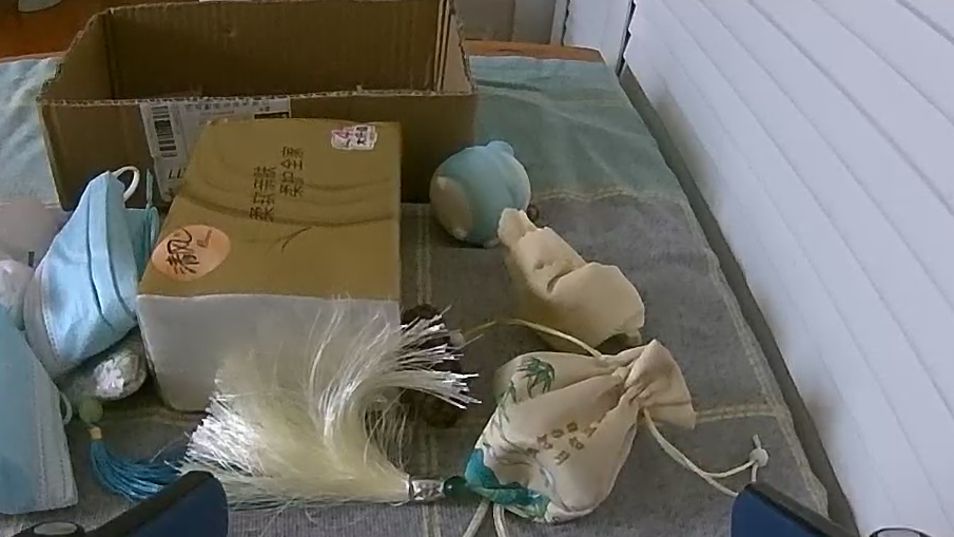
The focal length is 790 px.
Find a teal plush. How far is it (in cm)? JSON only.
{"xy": [479, 197], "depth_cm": 36.6}
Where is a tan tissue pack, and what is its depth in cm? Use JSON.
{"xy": [278, 255], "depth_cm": 27.7}
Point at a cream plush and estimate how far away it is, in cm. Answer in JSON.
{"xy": [573, 287], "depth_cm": 31.4}
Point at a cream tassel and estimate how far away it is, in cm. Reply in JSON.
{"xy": [320, 424], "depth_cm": 27.3}
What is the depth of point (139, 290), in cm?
26.0
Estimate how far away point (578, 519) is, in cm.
27.1
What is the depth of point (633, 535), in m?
0.268
